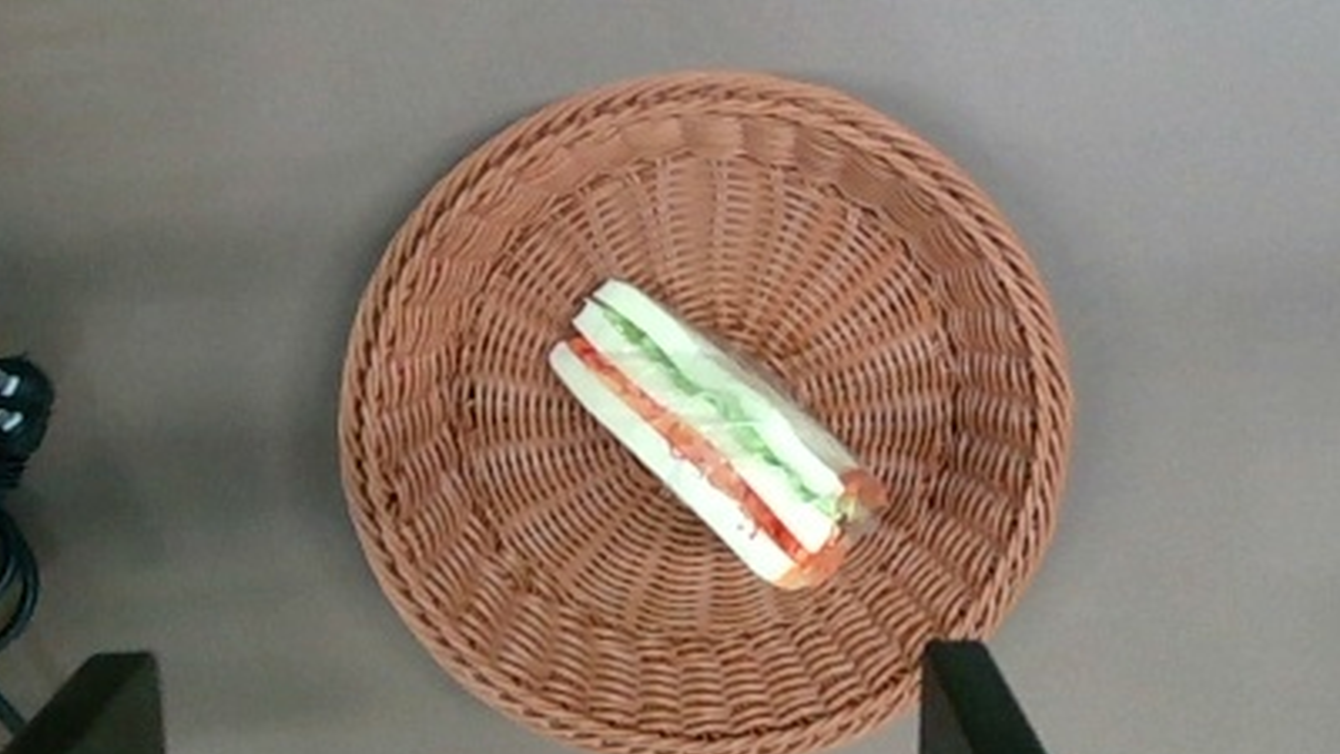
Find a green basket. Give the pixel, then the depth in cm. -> not found
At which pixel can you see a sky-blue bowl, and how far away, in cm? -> no sky-blue bowl visible
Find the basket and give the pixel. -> [504, 581]
